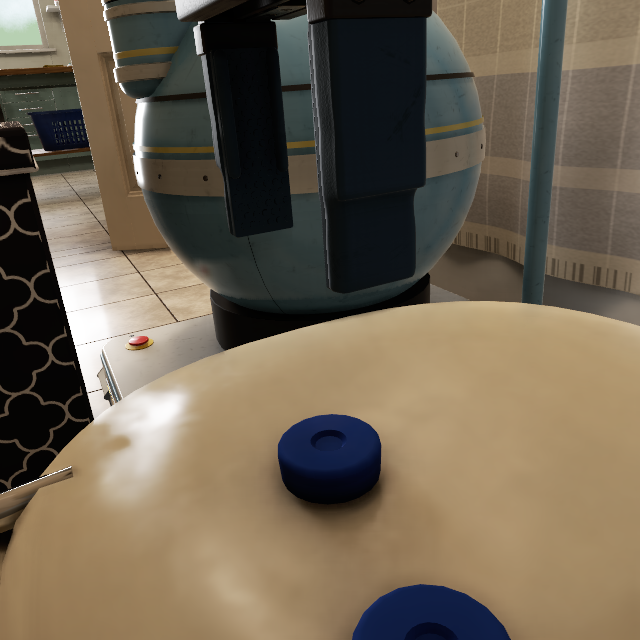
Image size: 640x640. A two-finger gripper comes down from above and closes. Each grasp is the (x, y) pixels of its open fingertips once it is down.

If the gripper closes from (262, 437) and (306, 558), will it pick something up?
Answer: No

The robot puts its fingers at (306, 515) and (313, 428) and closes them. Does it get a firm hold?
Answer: Yes

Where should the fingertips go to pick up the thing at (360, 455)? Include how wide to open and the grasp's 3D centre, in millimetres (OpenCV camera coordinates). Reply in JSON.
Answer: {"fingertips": [[256, 472], [405, 459]], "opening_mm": 66, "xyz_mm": [5, 65, 248]}

